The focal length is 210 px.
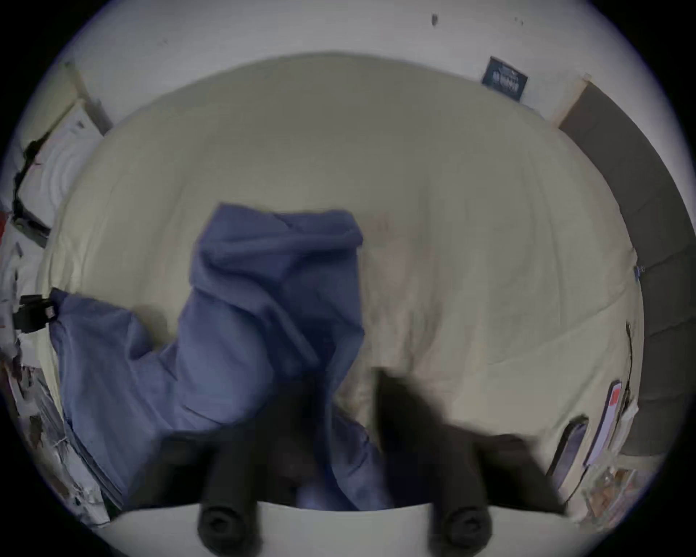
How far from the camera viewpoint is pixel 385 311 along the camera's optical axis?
5.08 inches

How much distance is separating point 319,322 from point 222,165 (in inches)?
7.48

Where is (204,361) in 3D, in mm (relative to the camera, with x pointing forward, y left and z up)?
(74, 66, -38)

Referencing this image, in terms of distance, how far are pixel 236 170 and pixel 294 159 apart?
0.194ft

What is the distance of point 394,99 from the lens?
213 mm

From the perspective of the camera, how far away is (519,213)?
0.16 meters

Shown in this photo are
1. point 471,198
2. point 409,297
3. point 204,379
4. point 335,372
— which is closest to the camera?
point 204,379

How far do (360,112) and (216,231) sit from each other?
21.5cm

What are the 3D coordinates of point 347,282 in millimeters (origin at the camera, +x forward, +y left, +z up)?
(118, 0, -2)

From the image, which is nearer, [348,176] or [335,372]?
[335,372]

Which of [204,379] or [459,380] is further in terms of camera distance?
[459,380]

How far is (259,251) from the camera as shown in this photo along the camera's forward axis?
0.10 metres

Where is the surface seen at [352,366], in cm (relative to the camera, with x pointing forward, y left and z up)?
(11.2, -0.3, -5.0)

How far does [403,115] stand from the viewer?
0.647ft

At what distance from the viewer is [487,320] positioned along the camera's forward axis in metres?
0.13

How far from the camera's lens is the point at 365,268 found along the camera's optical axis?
137 mm

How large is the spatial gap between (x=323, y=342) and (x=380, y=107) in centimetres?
27.7

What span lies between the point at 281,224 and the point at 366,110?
204 mm

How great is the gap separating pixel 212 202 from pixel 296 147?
0.312ft

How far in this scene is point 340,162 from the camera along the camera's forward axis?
0.542ft

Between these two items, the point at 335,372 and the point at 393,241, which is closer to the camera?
the point at 335,372

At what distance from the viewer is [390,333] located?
0.12m

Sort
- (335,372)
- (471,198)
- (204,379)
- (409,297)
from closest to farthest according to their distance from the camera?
(204,379), (335,372), (409,297), (471,198)
